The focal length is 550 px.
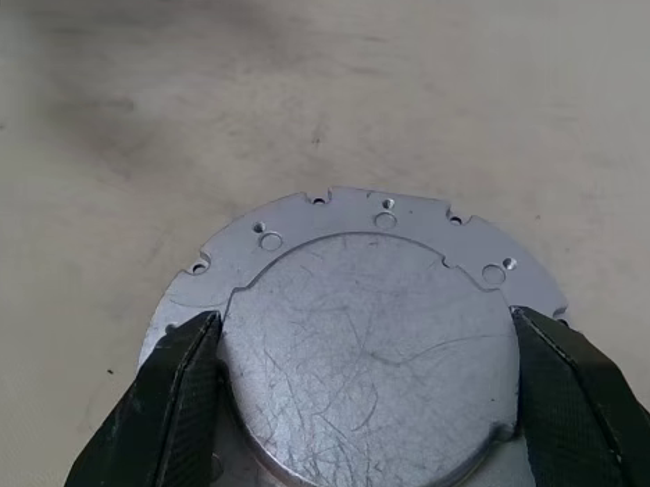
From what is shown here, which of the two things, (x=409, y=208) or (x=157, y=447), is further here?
(x=409, y=208)

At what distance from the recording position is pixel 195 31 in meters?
0.228

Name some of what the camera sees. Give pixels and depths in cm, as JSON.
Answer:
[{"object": "lid", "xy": [367, 372], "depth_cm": 9.5}]

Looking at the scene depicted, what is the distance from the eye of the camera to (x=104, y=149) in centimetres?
18.6

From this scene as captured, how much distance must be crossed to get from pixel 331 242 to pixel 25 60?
0.581ft

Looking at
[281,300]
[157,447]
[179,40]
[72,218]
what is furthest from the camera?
[179,40]

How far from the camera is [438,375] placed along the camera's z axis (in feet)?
0.311

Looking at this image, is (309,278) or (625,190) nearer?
(309,278)

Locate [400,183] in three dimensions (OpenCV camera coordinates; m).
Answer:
(0.024, -0.019, 0.177)

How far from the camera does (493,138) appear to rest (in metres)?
0.189

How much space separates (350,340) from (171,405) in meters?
0.036

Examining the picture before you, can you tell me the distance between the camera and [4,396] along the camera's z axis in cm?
13.1

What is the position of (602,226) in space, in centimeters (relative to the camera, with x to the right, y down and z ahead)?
(8.3, -0.5, 16.6)

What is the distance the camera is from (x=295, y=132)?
0.629ft

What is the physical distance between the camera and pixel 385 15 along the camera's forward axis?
0.773ft

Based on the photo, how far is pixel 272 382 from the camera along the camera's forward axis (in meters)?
0.094

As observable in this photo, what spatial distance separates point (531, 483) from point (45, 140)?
0.181 meters

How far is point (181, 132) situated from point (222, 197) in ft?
0.118
